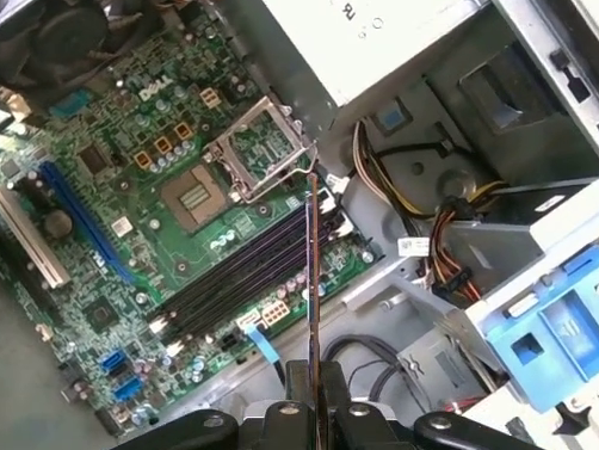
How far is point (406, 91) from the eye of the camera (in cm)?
36.3

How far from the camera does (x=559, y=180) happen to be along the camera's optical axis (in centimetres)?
26.0

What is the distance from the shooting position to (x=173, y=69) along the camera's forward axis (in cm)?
34.9

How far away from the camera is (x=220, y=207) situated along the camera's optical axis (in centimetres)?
34.9

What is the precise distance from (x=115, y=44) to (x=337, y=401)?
25.5cm

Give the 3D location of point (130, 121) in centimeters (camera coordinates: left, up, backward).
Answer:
(12.7, 7.8, -34.9)

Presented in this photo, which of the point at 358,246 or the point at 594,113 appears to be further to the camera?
the point at 358,246

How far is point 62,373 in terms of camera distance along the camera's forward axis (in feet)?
1.128

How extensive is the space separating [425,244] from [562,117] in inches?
5.15

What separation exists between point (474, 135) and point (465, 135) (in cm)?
1.2

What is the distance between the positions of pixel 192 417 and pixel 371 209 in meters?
0.274

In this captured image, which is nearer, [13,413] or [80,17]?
[80,17]

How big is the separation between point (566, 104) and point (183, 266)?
0.262 metres

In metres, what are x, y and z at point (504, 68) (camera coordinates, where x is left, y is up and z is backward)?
(-0.090, 0.069, -0.212)

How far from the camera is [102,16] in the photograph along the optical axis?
9.95 inches

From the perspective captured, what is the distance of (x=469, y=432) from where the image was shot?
104mm

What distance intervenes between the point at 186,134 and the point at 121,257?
0.105 m

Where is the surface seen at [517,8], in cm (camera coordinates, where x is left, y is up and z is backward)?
(-9.2, 9.1, -20.2)

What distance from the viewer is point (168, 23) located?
0.323m

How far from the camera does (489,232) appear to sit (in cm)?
25.6

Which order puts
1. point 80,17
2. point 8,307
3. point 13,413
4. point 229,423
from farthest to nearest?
point 8,307 → point 13,413 → point 80,17 → point 229,423

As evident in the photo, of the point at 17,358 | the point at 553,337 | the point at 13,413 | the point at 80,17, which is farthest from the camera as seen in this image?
the point at 17,358

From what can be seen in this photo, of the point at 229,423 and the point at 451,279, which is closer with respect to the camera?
the point at 229,423
